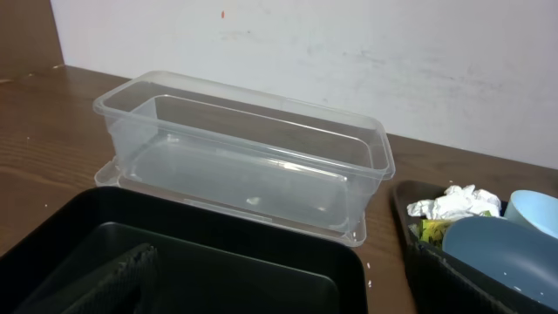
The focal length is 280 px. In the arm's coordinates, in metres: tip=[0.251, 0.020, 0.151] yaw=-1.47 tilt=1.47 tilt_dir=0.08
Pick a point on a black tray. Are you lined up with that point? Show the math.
Black tray: at (242, 266)
Spot straight below the gripper: below the image
Gap right in the image ≈ -0.005 m
Gap up in the image ≈ 0.116 m
Image right, in the arm's axes = (cos(yaw), sin(yaw)) = (cos(-1.47), sin(-1.47)) = (0.101, -0.995)
Image up, in the arm's axes = (-sin(yaw), cos(yaw)) = (0.995, 0.101)
Move = gap right * image right + gap up * image up = -0.005 * (0.101, -0.995) + 0.116 * (0.995, 0.101) = (0.115, 0.017) m
Goal = tip + move = (0.251, 0.020) + (0.115, 0.017) = (0.366, 0.037) m
Distance to move = sqrt(0.115^2 + 0.017^2) = 0.116 m
Lined up (within 0.02 m)? 0.116 >= 0.02, so no
